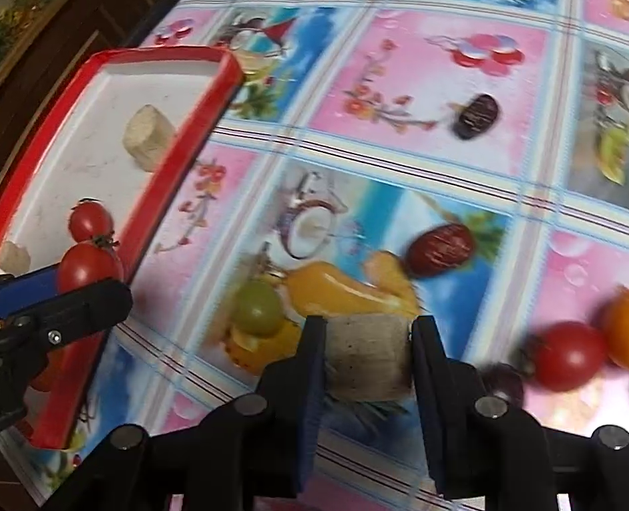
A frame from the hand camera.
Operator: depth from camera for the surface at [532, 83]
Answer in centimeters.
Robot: 19.7 centimeters
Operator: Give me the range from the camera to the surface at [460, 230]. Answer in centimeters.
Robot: 16.7 centimeters
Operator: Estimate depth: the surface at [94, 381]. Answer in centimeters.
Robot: 22.5 centimeters
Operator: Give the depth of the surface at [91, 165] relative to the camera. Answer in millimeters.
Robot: 300 millimeters
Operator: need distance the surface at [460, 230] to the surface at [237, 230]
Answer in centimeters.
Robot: 12.0 centimeters
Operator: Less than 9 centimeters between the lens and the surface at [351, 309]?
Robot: nope
